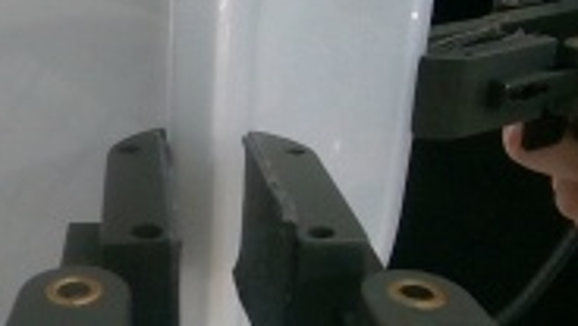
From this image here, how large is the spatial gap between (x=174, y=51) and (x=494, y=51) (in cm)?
10.8

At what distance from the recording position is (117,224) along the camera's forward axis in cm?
8.5

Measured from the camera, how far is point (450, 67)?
7.81 inches

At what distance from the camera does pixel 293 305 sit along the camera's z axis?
3.39 inches

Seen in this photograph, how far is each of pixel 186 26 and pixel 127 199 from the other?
4.3 centimetres

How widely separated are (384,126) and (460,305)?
128 millimetres

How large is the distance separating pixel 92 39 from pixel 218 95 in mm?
39

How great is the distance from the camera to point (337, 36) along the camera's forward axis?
0.18 metres

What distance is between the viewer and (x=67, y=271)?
0.08m

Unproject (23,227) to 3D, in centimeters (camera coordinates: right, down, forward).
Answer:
(-6.8, 1.6, 16.7)

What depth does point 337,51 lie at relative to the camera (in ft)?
0.59

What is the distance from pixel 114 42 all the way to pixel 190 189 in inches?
1.46

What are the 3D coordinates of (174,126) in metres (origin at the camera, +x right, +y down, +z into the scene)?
(-0.022, -0.007, 0.128)

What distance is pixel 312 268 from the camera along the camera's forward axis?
0.09 m

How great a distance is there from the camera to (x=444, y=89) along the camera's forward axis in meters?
0.20

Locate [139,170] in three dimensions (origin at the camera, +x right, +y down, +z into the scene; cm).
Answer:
(-2.3, 0.1, 10.1)

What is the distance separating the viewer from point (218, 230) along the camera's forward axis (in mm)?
131
